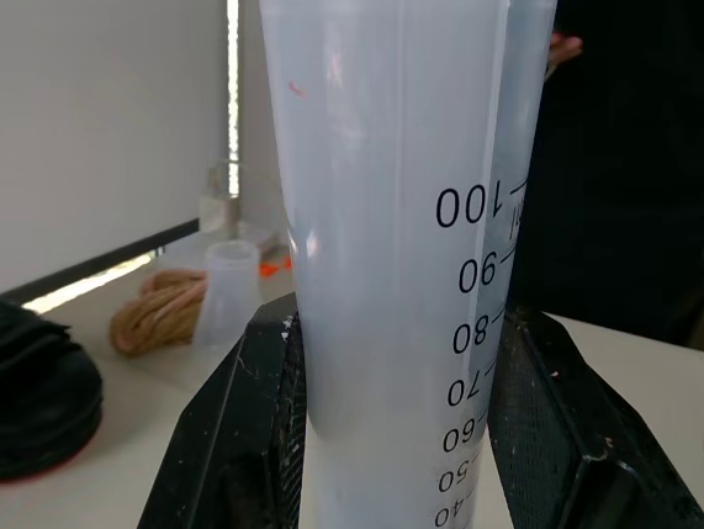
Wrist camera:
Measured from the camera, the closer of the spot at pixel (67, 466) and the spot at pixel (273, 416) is the spot at pixel (273, 416).
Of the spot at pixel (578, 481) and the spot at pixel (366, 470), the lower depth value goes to the spot at pixel (578, 481).
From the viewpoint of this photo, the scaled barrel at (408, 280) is 7.0cm away.
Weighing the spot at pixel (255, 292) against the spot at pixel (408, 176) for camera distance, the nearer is the spot at pixel (408, 176).
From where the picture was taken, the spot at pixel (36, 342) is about 36.3cm away.
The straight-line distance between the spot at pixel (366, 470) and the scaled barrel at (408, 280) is 4.0cm.
